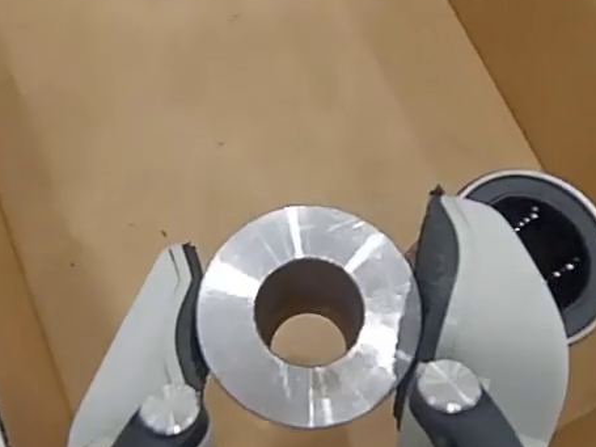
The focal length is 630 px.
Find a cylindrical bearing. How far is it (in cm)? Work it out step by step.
Pixel: (291, 261)
Opposite edges: (197, 317), (418, 317)
Size in the image = 418 − 197 = 221 px
Actual size ≈ 3.8 cm
Depth = focal length × actual size ÷ size in the image = 630 × 3.8 ÷ 221 = 10.8 cm
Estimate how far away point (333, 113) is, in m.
0.252
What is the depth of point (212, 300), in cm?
10.7
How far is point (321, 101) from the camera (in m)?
0.252
